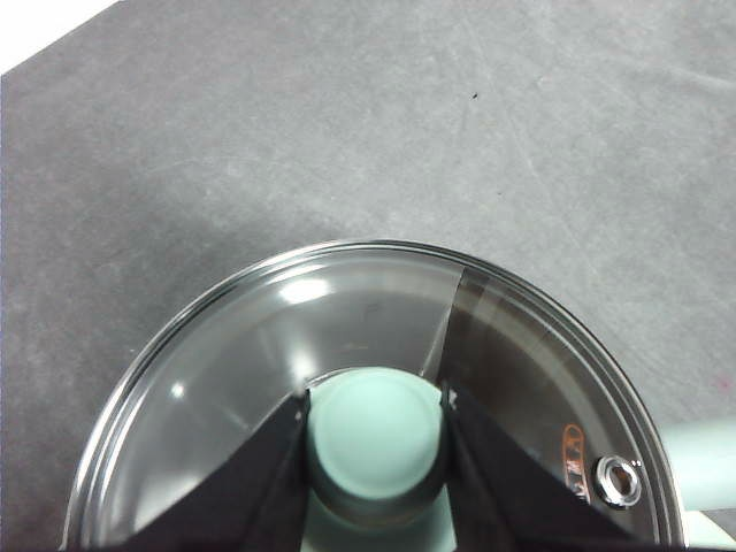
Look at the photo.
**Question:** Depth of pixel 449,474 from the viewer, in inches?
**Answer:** It's about 4.3in away.

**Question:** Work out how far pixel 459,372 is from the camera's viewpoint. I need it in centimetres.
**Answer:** Roughly 18.4cm.

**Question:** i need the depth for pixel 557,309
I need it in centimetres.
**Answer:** Looks like 17.2cm.

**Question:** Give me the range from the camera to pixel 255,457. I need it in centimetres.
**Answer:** I'd estimate 8.9cm.

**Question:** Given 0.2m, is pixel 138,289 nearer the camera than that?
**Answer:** No.

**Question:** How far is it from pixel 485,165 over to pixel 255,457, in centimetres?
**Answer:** Roughly 32.6cm.

